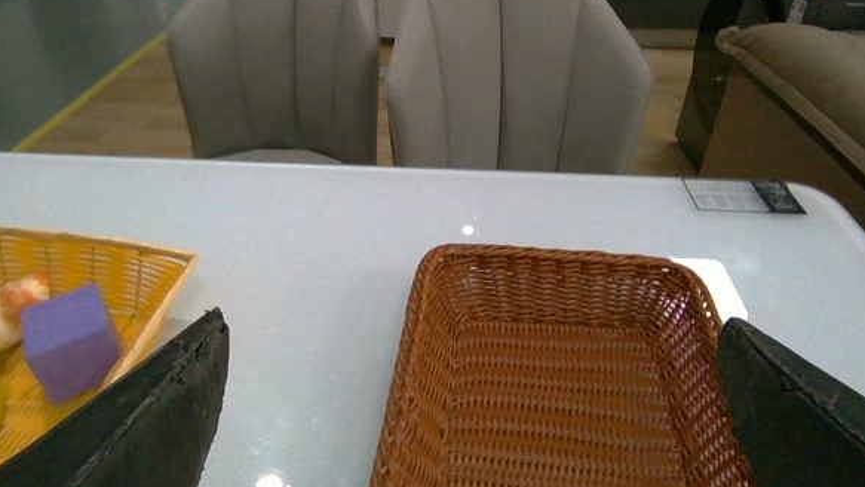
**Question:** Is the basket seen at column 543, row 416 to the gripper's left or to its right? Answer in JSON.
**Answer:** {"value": "right"}

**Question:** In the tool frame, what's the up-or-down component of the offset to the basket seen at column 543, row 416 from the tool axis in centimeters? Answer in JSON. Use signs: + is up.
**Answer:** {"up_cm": -32.3}

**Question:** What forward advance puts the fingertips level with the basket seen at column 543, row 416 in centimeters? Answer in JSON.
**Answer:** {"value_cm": 25.2}

